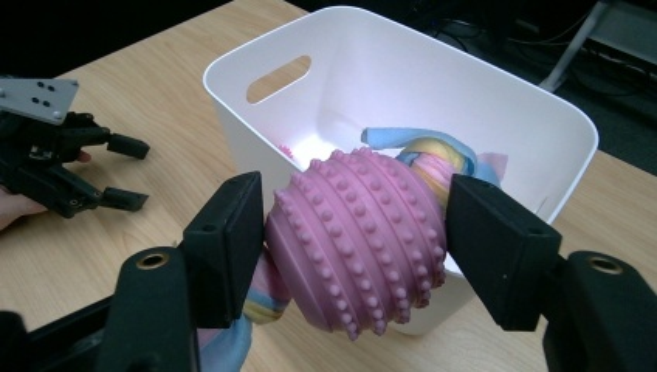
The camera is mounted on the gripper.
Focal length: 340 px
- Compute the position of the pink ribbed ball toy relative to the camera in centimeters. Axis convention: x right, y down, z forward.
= (0.7, 1.1, 8.7)
